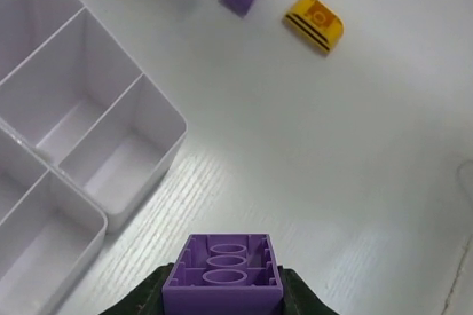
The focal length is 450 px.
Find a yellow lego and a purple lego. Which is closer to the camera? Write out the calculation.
Yellow lego: pixel (309, 17), depth ≈ 47.6 cm
Purple lego: pixel (223, 286), depth ≈ 12.1 cm
Compare the depths: 12.1 < 47.6
Answer: purple lego
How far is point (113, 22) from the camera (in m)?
0.42
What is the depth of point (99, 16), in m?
0.42
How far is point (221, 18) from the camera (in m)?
0.46
